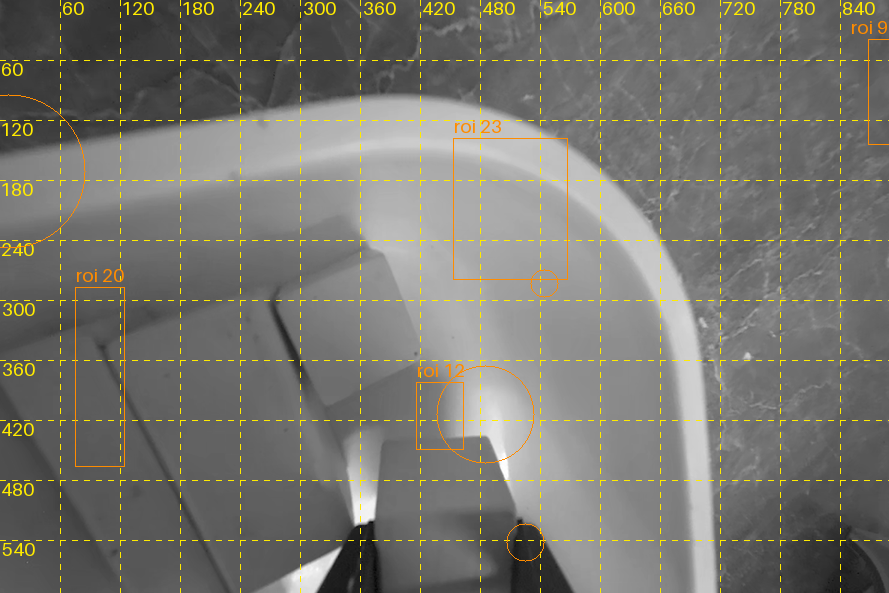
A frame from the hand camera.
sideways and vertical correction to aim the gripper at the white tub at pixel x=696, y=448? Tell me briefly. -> Move the gripper 44 mm to the right and 38 mm up.
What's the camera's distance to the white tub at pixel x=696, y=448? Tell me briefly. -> The depth is 70 mm.
